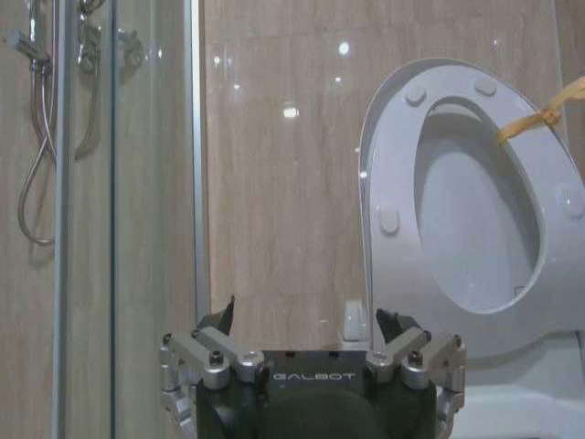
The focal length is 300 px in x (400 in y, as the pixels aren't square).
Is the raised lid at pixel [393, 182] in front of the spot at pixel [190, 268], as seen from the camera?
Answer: yep
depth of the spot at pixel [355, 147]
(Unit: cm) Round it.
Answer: 89 centimeters
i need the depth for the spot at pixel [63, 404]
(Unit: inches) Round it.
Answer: 15 inches
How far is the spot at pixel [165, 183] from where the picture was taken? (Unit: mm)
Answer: 717 millimeters
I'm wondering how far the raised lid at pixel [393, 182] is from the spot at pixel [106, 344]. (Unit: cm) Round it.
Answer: 50 centimeters
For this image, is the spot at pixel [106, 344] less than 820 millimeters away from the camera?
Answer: yep
